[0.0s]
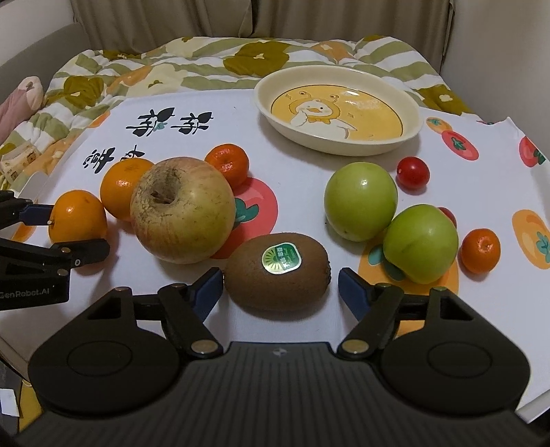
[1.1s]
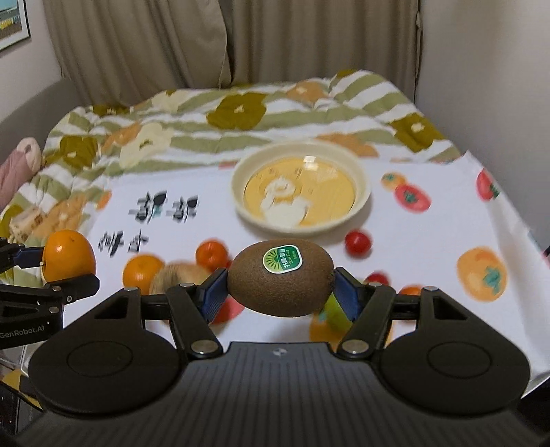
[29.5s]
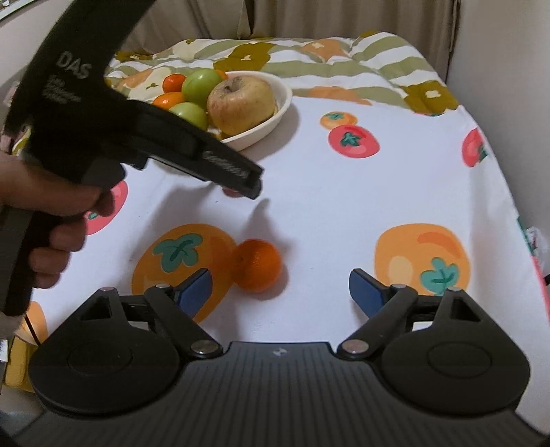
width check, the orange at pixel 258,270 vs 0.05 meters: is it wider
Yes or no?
No.

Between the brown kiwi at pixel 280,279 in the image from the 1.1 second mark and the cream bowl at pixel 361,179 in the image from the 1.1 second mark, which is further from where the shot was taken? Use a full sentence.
Of the two, the cream bowl at pixel 361,179 in the image from the 1.1 second mark and the brown kiwi at pixel 280,279 in the image from the 1.1 second mark, the farther is the cream bowl.

